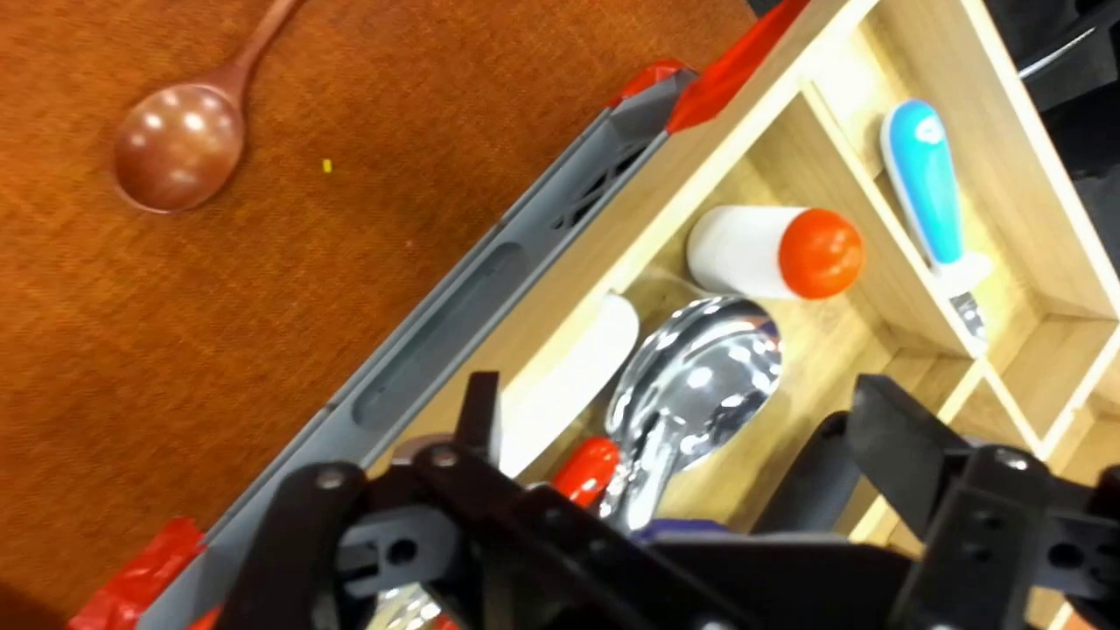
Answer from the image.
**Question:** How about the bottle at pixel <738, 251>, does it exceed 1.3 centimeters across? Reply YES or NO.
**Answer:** YES

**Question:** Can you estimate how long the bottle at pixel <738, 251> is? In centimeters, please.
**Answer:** ~6.4 centimeters

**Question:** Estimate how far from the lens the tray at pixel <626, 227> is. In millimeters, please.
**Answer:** ~210 millimeters

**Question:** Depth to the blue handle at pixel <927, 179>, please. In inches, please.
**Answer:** ~10.3 inches

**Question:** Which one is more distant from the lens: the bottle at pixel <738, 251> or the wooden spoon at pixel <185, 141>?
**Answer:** the wooden spoon

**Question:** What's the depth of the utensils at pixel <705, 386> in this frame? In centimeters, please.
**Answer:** ~23.0 centimeters

